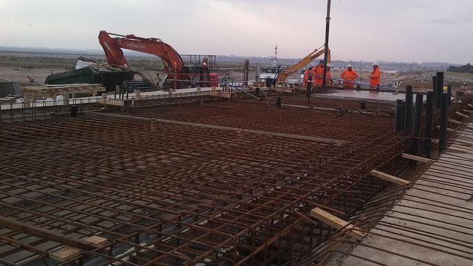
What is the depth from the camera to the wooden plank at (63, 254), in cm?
357.8
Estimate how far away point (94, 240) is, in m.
3.816
